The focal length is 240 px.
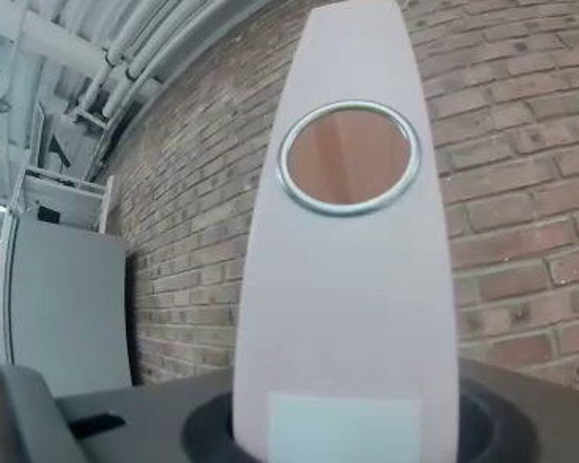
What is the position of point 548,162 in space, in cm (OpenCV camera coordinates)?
(41.7, -12.4, 23.6)

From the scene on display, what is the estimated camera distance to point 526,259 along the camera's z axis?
0.25 meters

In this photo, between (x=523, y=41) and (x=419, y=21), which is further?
(x=419, y=21)

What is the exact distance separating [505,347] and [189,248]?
2.890ft

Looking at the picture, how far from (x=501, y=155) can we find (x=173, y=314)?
3.386 feet

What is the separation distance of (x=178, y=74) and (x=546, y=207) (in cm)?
188.4

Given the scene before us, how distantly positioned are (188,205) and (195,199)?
0.05m

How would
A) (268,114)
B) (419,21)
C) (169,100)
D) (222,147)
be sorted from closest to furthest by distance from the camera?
(419,21), (268,114), (222,147), (169,100)

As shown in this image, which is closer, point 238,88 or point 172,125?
point 238,88

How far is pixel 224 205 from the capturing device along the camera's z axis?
727mm

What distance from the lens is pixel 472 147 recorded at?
1.070 ft

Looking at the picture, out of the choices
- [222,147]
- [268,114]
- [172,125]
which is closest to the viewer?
[268,114]

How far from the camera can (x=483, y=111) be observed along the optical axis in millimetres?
318

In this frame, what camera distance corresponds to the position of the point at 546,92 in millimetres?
238

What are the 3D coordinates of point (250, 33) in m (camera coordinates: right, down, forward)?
(-0.226, -0.878, 0.931)

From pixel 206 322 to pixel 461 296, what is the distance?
671 millimetres

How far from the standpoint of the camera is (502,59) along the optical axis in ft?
0.98

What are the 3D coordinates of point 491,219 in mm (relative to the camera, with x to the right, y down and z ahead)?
(321, -22, 292)

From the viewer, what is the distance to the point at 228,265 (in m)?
0.67

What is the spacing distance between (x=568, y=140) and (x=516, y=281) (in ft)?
0.91

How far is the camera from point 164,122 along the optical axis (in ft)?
4.18

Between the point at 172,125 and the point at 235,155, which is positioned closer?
the point at 235,155

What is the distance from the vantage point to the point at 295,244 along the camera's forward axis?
7.8 centimetres
